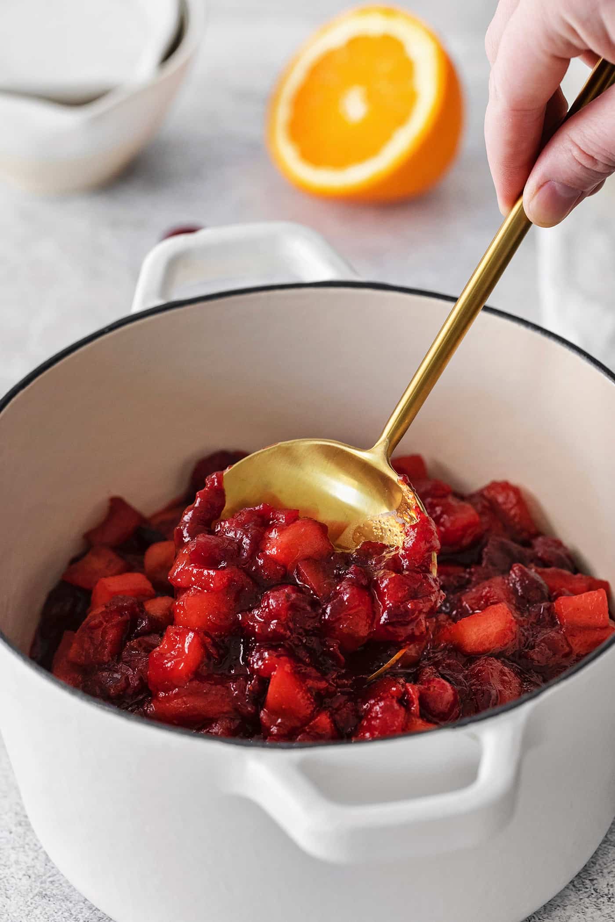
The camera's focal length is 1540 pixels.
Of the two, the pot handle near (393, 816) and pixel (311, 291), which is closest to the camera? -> The pot handle near (393, 816)
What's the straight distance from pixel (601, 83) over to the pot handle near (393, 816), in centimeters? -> 31.6 cm
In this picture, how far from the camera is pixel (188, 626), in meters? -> 0.676 m
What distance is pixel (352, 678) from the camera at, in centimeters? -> 67.4 cm
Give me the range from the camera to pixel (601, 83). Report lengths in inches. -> 25.5 in
